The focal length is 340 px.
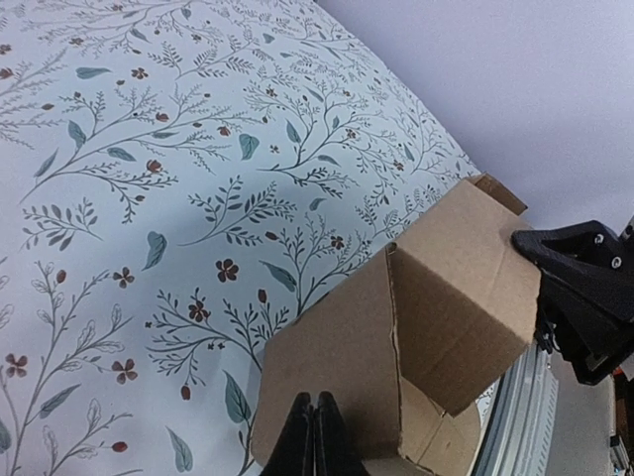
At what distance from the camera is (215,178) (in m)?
0.249

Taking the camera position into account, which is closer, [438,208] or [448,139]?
[438,208]

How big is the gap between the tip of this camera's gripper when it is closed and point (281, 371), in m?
0.072

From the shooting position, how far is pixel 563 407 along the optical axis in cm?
38.1

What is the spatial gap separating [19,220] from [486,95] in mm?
716

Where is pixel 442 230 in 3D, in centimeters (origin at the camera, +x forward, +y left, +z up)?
(12.6, -5.0, 0.1)

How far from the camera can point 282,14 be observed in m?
0.481

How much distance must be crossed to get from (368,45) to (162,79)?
1.776 ft

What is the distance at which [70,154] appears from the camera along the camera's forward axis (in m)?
0.189

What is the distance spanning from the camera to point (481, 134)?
608mm

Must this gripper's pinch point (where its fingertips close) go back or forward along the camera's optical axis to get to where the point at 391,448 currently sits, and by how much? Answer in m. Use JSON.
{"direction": "back", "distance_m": 0.020}

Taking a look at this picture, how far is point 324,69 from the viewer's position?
1.448 feet

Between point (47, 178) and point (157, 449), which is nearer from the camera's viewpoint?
point (157, 449)

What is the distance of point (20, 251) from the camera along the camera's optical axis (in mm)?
144

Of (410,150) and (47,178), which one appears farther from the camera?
(410,150)

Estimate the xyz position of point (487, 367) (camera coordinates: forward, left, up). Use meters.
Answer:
(0.098, -0.059, -0.045)

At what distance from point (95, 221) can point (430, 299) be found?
7.59 inches

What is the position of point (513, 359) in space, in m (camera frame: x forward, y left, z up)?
(0.092, -0.065, -0.041)

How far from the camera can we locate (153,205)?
8.24 inches

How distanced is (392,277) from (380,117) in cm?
39.4

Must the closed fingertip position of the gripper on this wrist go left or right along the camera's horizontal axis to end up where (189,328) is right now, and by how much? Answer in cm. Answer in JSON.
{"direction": "left", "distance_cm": 7.4}

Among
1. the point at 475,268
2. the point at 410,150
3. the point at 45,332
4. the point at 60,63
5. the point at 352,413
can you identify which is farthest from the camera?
the point at 410,150

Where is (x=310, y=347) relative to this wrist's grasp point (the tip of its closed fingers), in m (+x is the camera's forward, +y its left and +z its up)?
(0.046, 0.002, 0.004)

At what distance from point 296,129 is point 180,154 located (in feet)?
0.440

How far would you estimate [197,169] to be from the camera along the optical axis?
0.800 feet

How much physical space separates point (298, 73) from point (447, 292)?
375 mm

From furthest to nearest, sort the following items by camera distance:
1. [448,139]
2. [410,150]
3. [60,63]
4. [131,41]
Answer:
[448,139]
[410,150]
[131,41]
[60,63]
